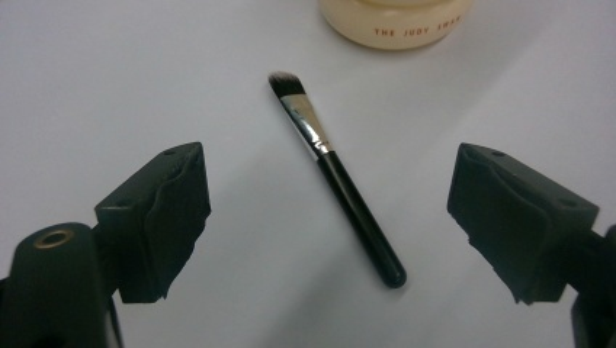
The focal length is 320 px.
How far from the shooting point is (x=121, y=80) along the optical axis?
21.8 centimetres

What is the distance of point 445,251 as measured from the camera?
0.155 metres

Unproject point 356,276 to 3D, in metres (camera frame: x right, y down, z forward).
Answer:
(0.024, 0.050, 0.153)

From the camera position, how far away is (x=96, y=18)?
0.248 m

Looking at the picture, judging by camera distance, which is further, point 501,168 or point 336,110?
point 336,110

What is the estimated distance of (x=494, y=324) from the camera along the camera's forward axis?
0.140 meters

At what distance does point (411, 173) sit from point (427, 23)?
0.294 feet

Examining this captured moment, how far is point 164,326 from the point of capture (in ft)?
0.491

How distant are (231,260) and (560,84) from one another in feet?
0.714

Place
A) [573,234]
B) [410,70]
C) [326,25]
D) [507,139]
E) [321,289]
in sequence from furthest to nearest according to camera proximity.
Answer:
[326,25] → [410,70] → [507,139] → [321,289] → [573,234]

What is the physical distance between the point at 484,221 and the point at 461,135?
0.109 metres

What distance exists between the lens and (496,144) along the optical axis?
0.177 metres

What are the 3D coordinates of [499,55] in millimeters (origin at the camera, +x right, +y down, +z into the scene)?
(124, -77, 203)

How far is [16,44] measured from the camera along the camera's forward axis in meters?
0.242

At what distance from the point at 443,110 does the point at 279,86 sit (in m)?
0.100

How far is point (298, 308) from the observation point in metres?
0.149

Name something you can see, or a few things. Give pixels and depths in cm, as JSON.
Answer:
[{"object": "brush", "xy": [337, 180], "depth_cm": 16.7}]

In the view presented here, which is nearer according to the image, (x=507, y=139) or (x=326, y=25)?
(x=507, y=139)
